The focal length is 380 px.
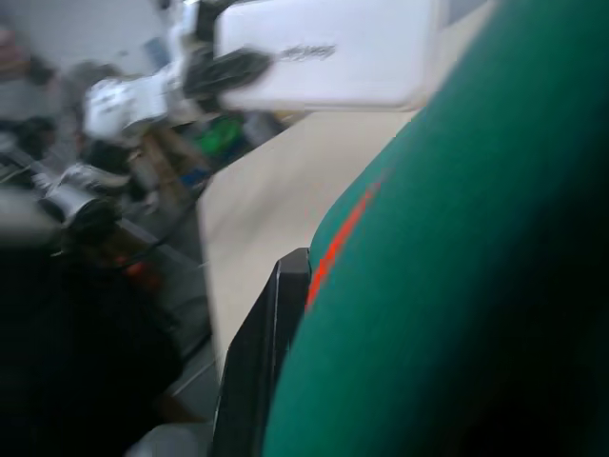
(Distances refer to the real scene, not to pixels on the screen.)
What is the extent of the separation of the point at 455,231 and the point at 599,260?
22 millimetres

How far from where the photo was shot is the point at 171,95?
360 millimetres

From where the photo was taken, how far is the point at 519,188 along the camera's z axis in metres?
0.050

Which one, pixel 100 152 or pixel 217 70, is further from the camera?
pixel 100 152

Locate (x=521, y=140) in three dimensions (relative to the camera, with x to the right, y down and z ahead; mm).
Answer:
(30, -12, 49)

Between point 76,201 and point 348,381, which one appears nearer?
point 348,381

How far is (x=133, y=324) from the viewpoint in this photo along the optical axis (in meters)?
0.809

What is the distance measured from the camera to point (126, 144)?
427 mm

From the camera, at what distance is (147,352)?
0.816 m

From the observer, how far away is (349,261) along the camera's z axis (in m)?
0.061

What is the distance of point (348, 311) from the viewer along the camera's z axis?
57mm

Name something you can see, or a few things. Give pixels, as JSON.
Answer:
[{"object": "white box", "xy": [333, 52]}]

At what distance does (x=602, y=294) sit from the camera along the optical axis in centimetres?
5.4

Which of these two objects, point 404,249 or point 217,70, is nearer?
point 404,249

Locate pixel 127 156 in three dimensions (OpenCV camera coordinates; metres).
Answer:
(-0.203, -0.085, 0.442)

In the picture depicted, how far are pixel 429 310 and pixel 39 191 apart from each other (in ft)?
1.712

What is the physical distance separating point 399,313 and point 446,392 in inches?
0.51
